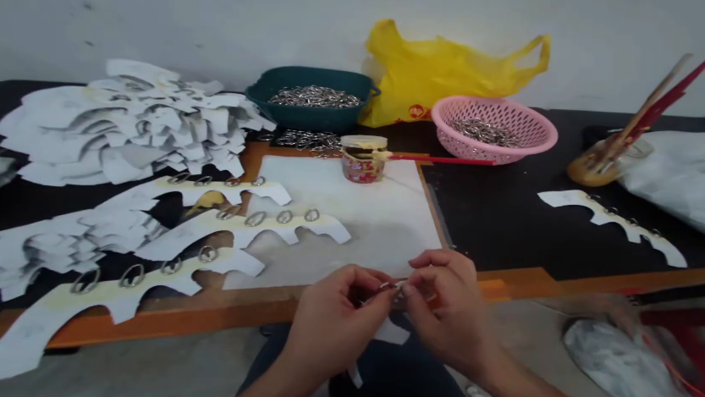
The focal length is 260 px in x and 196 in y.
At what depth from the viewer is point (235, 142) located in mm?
458

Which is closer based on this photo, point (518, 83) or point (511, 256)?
point (511, 256)

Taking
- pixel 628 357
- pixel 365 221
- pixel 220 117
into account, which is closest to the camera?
pixel 365 221

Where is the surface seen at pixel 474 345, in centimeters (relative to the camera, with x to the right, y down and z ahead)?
(9.4, 14.8, 19.2)

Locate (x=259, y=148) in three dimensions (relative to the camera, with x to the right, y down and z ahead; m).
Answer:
(-0.158, -0.118, 0.492)

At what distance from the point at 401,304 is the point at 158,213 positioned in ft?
1.120

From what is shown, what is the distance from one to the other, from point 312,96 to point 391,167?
9.37 inches

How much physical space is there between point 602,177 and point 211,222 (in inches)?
25.31

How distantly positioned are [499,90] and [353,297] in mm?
534

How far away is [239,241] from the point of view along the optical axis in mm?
353

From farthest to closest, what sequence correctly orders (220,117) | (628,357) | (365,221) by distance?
1. (628,357)
2. (220,117)
3. (365,221)

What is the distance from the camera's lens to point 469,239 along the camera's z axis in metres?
0.400

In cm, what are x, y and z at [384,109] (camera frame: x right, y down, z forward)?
(6.6, -23.4, 51.2)

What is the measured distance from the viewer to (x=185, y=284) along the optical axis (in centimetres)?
31.9

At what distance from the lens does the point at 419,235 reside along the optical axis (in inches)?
14.14

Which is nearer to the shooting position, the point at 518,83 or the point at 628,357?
the point at 518,83

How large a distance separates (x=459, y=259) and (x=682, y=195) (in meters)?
0.453

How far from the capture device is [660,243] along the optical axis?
0.353 metres

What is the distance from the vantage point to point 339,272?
229mm

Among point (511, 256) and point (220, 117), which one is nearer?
point (511, 256)

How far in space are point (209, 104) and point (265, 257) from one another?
330mm

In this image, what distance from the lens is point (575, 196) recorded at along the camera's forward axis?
41.5cm

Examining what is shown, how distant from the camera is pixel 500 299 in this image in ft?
0.973
